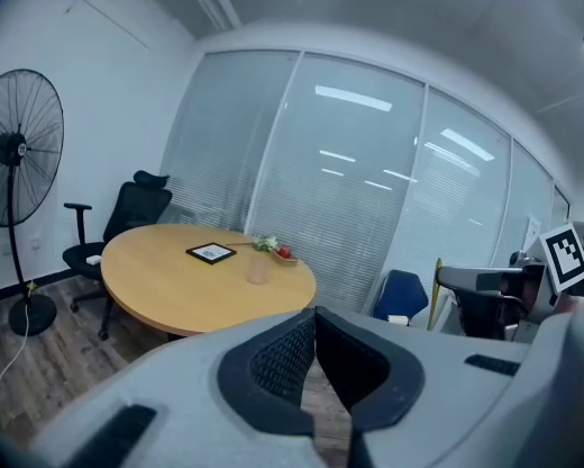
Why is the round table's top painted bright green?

It isn't green; it's a light wood colour.

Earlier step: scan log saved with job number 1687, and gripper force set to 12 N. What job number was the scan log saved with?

The scan log was saved with job number 1687.

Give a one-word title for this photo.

Office

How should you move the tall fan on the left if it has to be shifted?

Hold its pole, keep it upright and mind the cable.

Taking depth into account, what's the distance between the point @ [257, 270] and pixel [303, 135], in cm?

101.2 centimeters

